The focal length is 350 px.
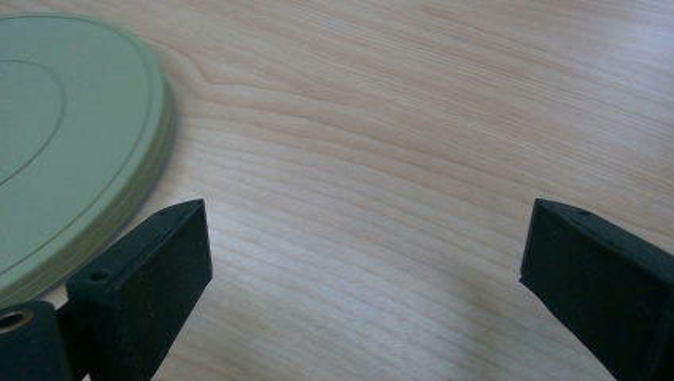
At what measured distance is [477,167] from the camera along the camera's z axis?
0.141m

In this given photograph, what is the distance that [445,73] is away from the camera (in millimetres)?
170

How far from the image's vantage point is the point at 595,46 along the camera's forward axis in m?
0.180

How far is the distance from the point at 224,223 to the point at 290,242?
2.6 centimetres

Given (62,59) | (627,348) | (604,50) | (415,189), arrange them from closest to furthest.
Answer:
(627,348), (415,189), (62,59), (604,50)

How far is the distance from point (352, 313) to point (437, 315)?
0.091 ft

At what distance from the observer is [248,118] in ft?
0.512

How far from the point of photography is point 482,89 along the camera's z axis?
0.537 feet

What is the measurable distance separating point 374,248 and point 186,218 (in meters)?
0.068

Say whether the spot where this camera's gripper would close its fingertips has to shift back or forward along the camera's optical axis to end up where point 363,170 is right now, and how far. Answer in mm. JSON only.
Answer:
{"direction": "forward", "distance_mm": 29}

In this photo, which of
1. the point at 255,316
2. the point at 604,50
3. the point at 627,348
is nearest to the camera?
the point at 627,348

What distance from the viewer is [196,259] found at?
80mm

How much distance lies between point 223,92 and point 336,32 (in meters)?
0.071

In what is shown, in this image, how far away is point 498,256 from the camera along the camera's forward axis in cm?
12.1

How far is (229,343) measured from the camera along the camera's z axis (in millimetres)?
108

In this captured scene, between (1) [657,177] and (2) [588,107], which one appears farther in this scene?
(2) [588,107]

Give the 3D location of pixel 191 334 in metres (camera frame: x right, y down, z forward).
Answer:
(-0.046, 0.046, 0.110)

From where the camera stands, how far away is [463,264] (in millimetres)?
120

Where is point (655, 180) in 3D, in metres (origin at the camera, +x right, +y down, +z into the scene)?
(0.127, -0.004, 0.137)

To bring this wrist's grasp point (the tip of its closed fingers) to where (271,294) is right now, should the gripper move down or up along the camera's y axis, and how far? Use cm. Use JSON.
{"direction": "down", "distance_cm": 2.9}

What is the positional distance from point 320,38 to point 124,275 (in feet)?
0.530

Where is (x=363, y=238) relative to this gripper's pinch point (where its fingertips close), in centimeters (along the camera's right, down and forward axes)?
(0.1, 1.1, 1.3)

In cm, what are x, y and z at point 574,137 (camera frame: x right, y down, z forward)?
(10.3, -2.3, 14.8)

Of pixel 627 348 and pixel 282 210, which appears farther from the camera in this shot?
pixel 282 210

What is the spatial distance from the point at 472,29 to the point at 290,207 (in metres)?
0.143

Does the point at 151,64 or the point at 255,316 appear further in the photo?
the point at 151,64

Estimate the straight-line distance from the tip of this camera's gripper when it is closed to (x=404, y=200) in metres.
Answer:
0.027
